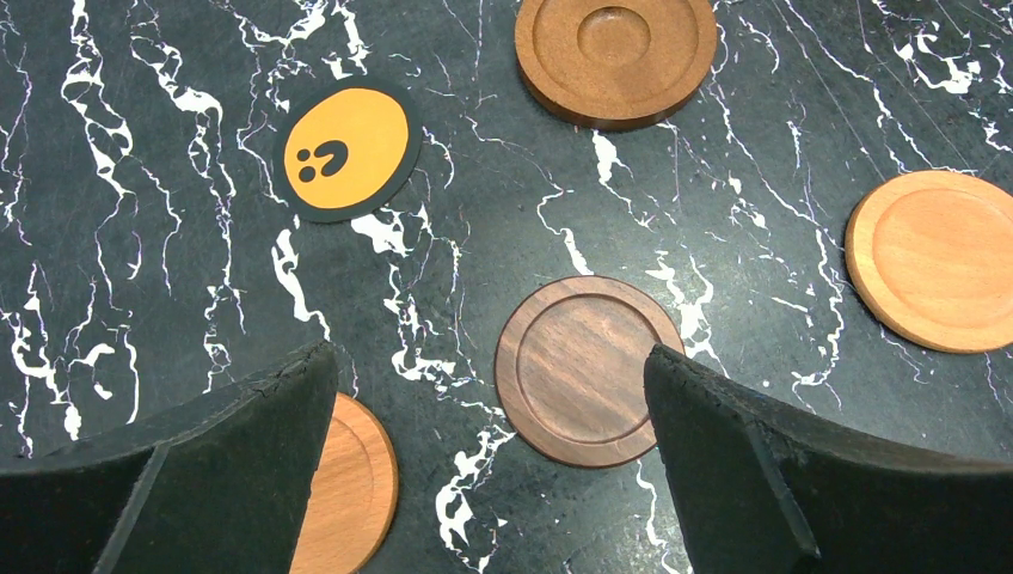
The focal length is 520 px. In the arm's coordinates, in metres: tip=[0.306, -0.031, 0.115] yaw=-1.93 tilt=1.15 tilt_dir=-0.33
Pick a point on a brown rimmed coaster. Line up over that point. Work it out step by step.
Brown rimmed coaster: pixel (585, 328)
Going straight down, the gripper lands at: (503, 385)
Error right in the image ≈ 0.040 m
Error up in the image ≈ 0.027 m
Image right, in the arm's axes = (cos(yaw), sin(yaw)) = (cos(-1.93), sin(-1.93)) = (-0.352, -0.936)
Image up, in the arm's axes = (-sin(yaw), cos(yaw)) = (0.936, -0.352)
Move = error right × image right + error up × image up = 0.040 × (-0.352, -0.936) + 0.027 × (0.936, -0.352) = (0.011, -0.047) m
Goal = tip + move = (0.306, -0.031) + (0.011, -0.047) = (0.317, -0.078) m
Length of the move = √(0.011² + (-0.047)²) = 0.048 m
Lined up already (within 0.02 m)? 0.048 ≥ 0.02, so no
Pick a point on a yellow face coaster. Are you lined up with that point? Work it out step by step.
Yellow face coaster: pixel (349, 134)
Going straight down, the gripper lands at: (503, 385)
Error right in the image ≈ -0.085 m
Error up in the image ≈ 0.138 m
Image right, in the arm's axes = (cos(yaw), sin(yaw)) = (cos(-1.93), sin(-1.93)) = (-0.352, -0.936)
Image up, in the arm's axes = (-sin(yaw), cos(yaw)) = (0.936, -0.352)
Move = error right × image right + error up × image up = -0.085 × (-0.352, -0.936) + 0.138 × (0.936, -0.352) = (0.159, 0.031) m
Goal = tip + move = (0.306, -0.031) + (0.159, 0.031) = (0.465, 0.000) m
Length of the move = √(0.159² + 0.031²) = 0.162 m
Lined up (within 0.02 m)? 0.162 ≥ 0.02, so no
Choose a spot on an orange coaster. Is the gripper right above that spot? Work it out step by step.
Orange coaster: pixel (929, 227)
Going straight down, the gripper lands at: (503, 385)
Error right in the image ≈ 0.207 m
Error up in the image ≈ 0.074 m
Image right, in the arm's axes = (cos(yaw), sin(yaw)) = (cos(-1.93), sin(-1.93)) = (-0.352, -0.936)
Image up, in the arm's axes = (-sin(yaw), cos(yaw)) = (0.936, -0.352)
Move = error right × image right + error up × image up = 0.207 × (-0.352, -0.936) + 0.074 × (0.936, -0.352) = (-0.004, -0.220) m
Goal = tip + move = (0.306, -0.031) + (-0.004, -0.220) = (0.302, -0.251) m
Length of the move = √((-0.004)² + (-0.220)²) = 0.220 m
Lined up (within 0.02 m)? 0.220 ≥ 0.02, so no
